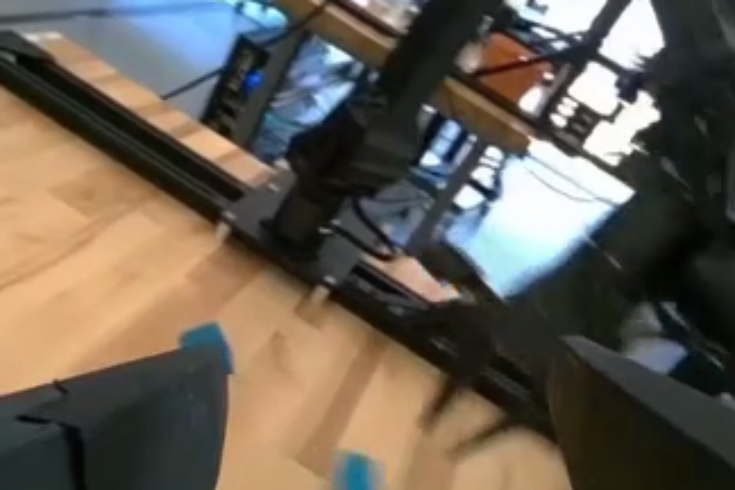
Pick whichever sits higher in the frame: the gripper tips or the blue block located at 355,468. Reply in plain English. The gripper tips are higher in the frame.
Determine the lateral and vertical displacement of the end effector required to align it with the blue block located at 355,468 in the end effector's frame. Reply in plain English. The alignment correction needed for the blue block located at 355,468 in the gripper's frame is 1.3 cm right and 26.5 cm down.
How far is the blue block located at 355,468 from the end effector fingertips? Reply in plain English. From the fingertips, the distance to the blue block located at 355,468 comes to 42.5 cm.
